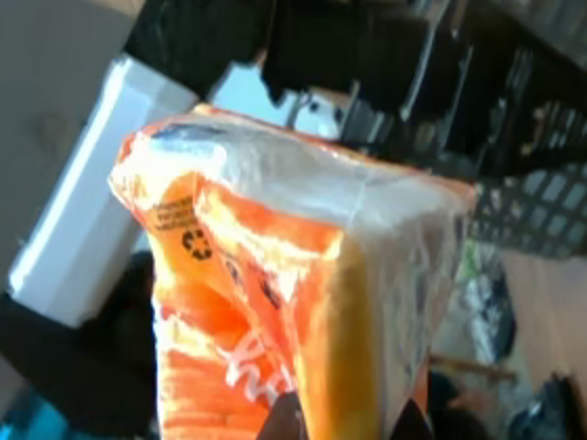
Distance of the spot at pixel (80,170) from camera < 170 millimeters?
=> no
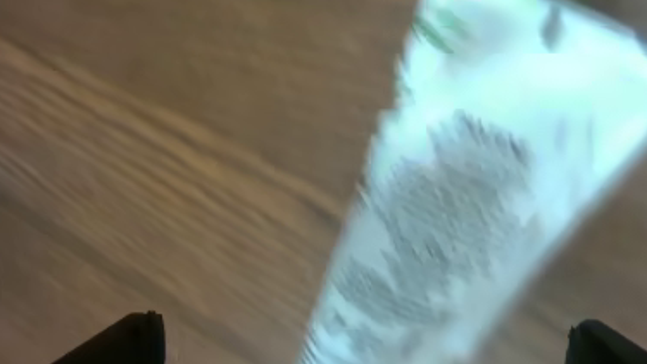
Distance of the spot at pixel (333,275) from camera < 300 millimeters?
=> yes
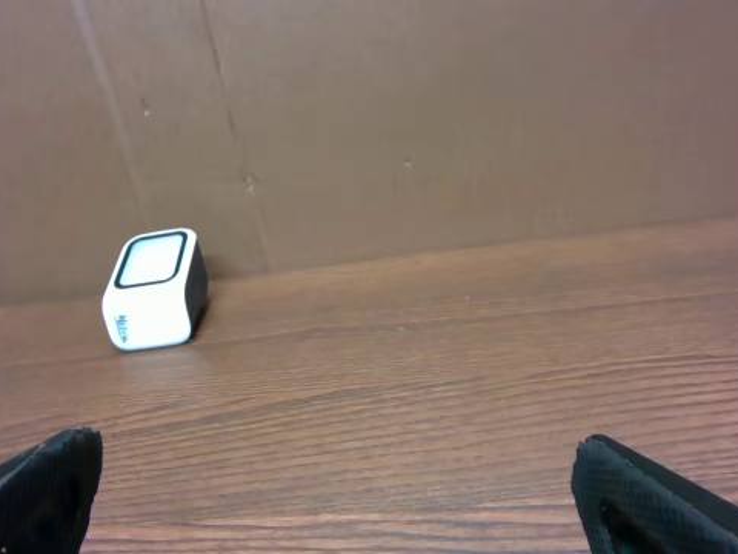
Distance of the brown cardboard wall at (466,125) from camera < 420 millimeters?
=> no
